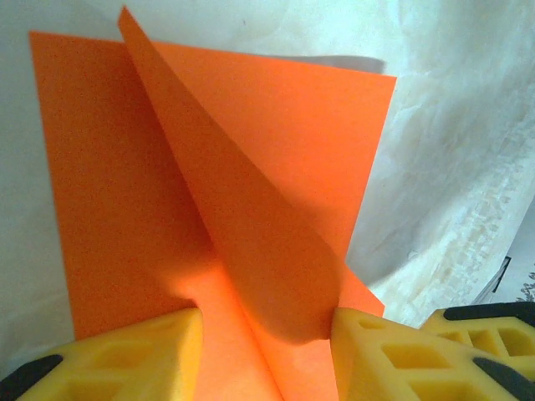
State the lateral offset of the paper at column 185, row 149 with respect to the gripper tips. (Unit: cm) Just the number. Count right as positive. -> -1.6
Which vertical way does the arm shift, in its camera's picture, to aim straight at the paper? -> up
